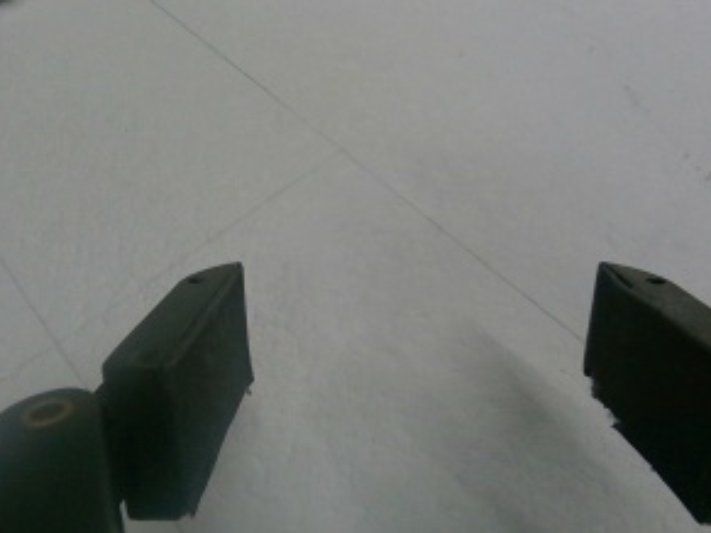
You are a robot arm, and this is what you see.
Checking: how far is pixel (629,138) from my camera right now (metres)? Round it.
around 0.17 metres
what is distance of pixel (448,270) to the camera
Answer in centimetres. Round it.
around 14 centimetres
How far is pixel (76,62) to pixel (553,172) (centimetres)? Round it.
around 17 centimetres
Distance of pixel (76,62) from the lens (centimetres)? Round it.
around 19 centimetres
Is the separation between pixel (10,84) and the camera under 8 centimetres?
no
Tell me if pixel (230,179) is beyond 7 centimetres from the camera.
yes
